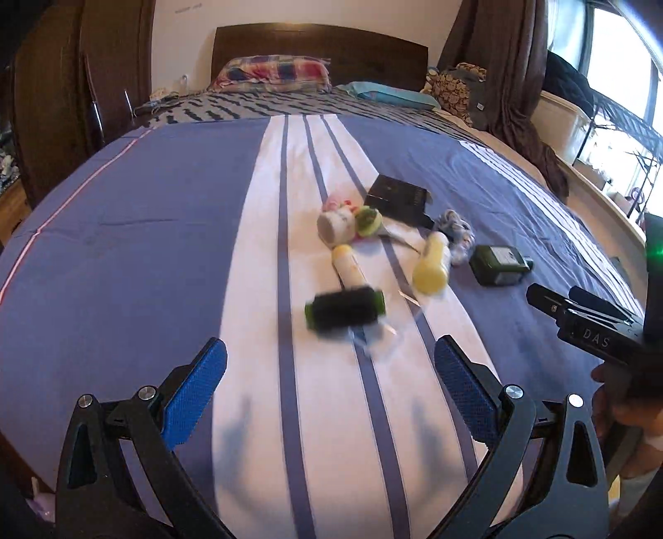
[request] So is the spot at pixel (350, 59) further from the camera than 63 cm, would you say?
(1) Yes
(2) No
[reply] (1) Yes
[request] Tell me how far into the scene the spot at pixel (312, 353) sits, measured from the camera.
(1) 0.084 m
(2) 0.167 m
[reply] (2) 0.167 m
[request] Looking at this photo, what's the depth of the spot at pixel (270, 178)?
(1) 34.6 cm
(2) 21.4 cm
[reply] (1) 34.6 cm
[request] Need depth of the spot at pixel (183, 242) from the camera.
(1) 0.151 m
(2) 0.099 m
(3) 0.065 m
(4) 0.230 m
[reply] (4) 0.230 m
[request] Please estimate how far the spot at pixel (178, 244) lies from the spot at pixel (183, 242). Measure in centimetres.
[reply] 0.5 cm
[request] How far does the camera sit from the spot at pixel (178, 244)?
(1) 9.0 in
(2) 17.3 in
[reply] (1) 9.0 in
